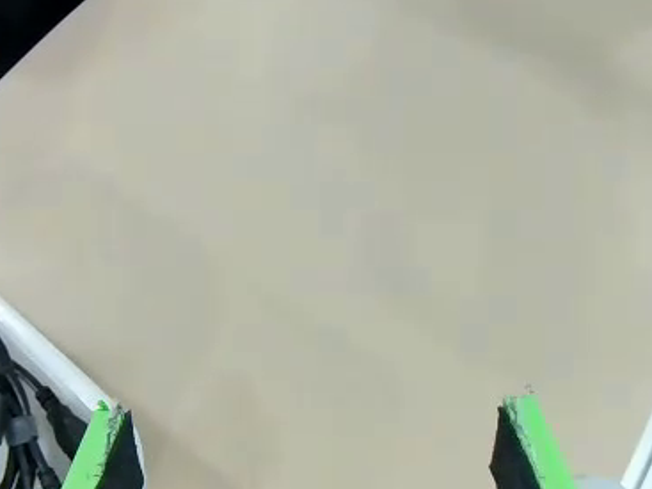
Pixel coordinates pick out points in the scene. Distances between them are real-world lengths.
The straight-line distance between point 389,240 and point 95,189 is 228mm.
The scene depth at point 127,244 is 453mm.
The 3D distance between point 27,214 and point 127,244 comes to 91mm.
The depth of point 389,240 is 458mm.
